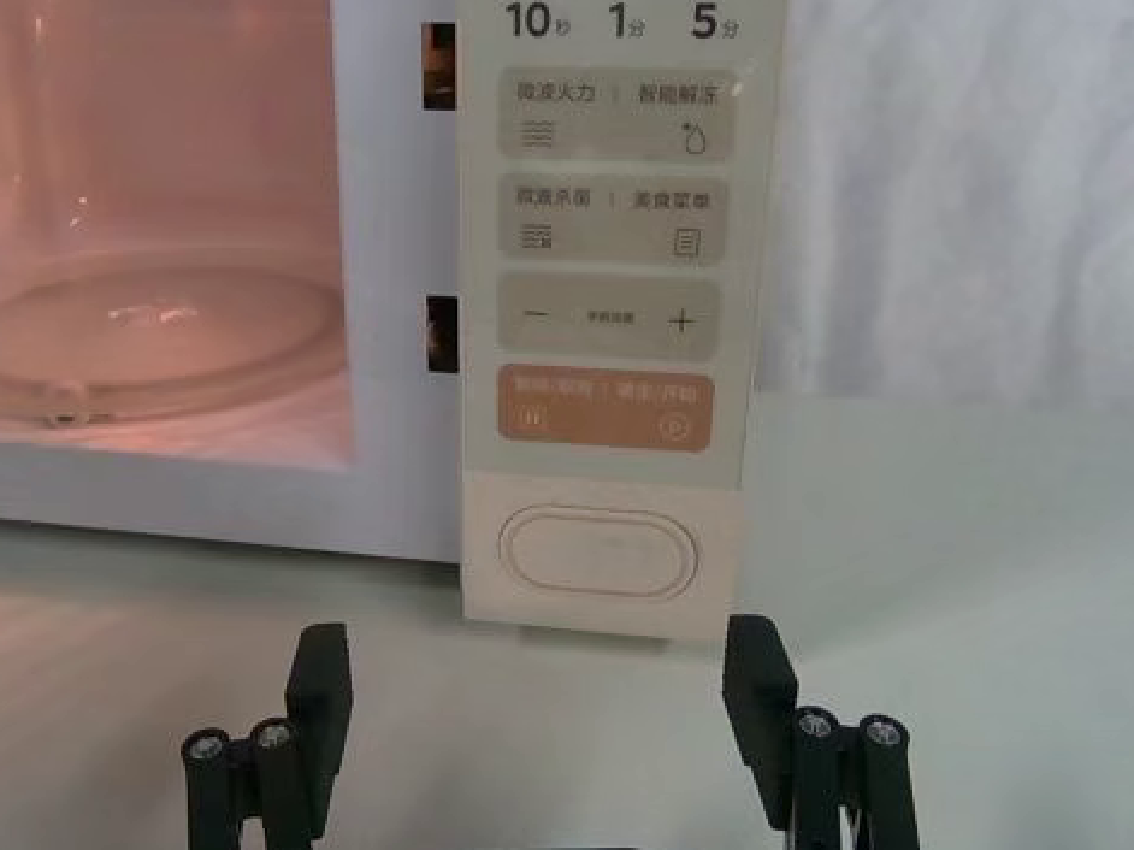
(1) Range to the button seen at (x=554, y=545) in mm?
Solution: Roughly 278 mm.
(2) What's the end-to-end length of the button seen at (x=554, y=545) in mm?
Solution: It's 57 mm long.
